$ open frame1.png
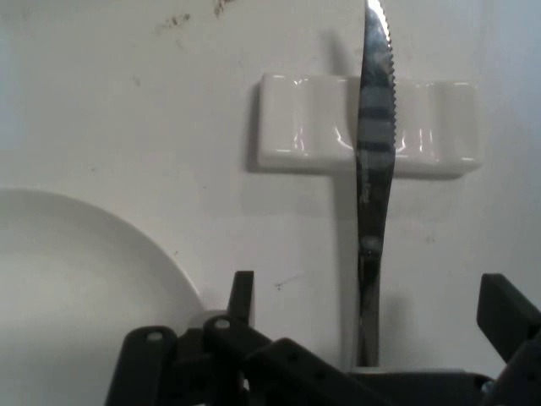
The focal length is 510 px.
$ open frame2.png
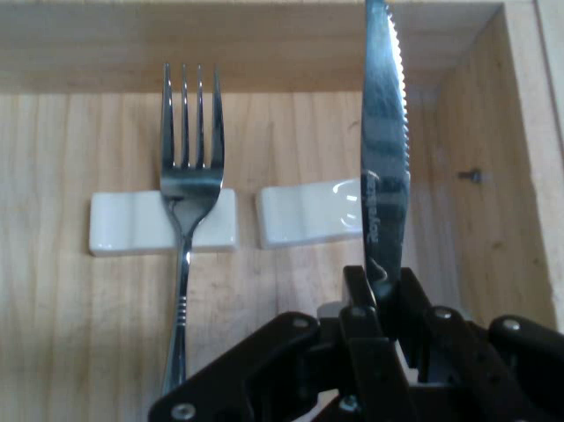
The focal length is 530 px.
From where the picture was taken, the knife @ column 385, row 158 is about 6.5 inches away.
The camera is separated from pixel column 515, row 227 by 9.2 inches.
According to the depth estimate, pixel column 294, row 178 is 12.0 inches from the camera.
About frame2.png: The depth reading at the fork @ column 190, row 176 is 10.8 inches.
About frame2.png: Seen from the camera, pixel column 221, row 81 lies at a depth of 11.7 inches.
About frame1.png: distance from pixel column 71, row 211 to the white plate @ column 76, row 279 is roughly 1.3 inches
